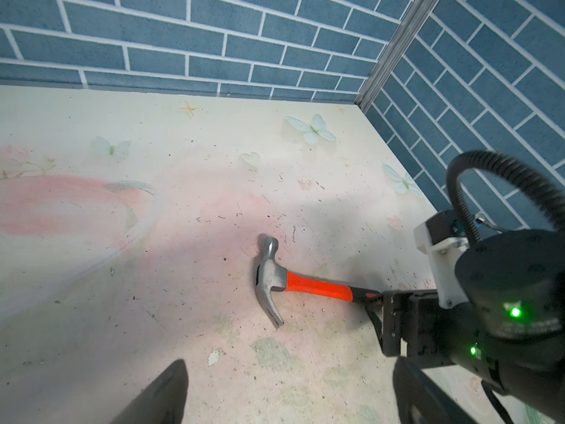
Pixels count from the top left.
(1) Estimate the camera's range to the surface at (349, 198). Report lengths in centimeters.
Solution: 44.0 centimeters, roughly.
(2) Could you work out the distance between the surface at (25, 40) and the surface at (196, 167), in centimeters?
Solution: I'd say 24.2 centimeters.
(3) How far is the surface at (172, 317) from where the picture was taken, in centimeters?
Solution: 24.3 centimeters, roughly.
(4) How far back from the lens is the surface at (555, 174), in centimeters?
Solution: About 40.7 centimeters.
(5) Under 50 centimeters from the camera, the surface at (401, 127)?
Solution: nope
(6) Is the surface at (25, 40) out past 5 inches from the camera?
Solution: yep
